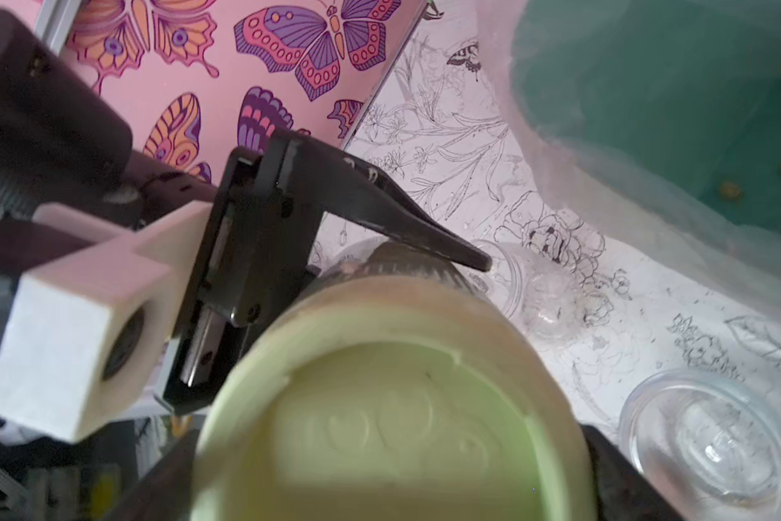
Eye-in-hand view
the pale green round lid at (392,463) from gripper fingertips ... 1 centimetre
